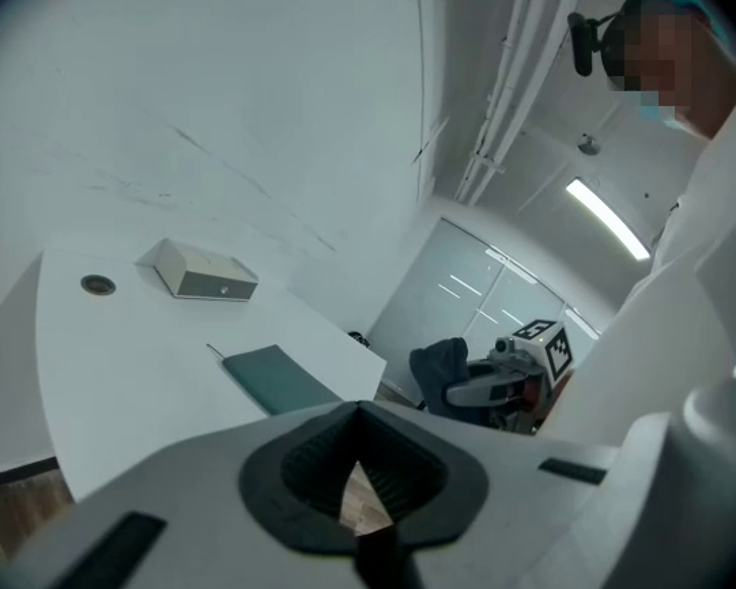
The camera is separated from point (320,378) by 41.7 centimetres.
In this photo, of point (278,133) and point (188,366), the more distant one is point (278,133).
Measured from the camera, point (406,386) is 254.5 centimetres away.
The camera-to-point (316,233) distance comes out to 88.3 centimetres.
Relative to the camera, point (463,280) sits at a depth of 254.4 centimetres.
